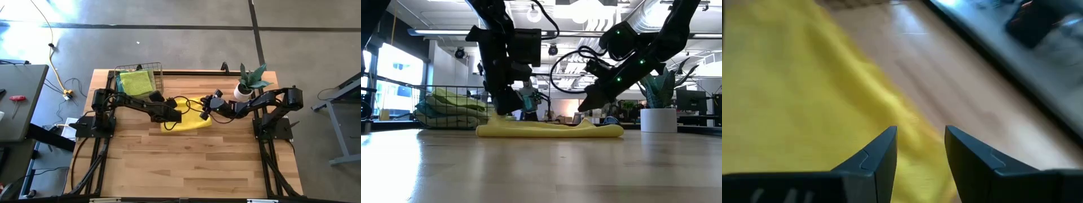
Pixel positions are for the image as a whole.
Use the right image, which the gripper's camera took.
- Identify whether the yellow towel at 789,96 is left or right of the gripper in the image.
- From what I can see, left.
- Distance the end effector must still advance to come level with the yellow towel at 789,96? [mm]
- Close to 68 millimetres.
